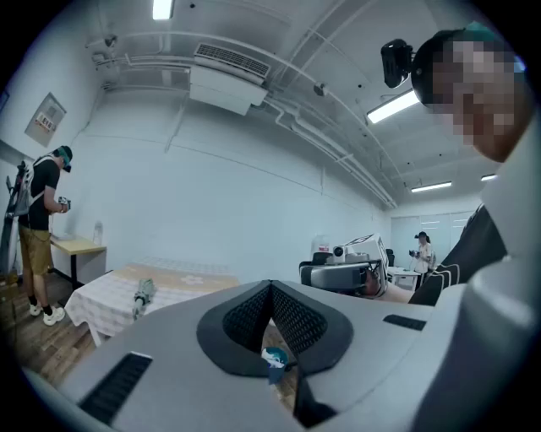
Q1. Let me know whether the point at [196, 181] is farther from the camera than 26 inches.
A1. yes

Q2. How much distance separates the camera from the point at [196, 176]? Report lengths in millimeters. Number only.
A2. 1401

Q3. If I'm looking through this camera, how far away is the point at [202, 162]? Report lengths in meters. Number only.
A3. 1.441

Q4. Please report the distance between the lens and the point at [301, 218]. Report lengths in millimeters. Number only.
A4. 2006

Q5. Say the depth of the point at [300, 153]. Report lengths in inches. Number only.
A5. 84.6

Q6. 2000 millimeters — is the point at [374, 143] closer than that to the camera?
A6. no

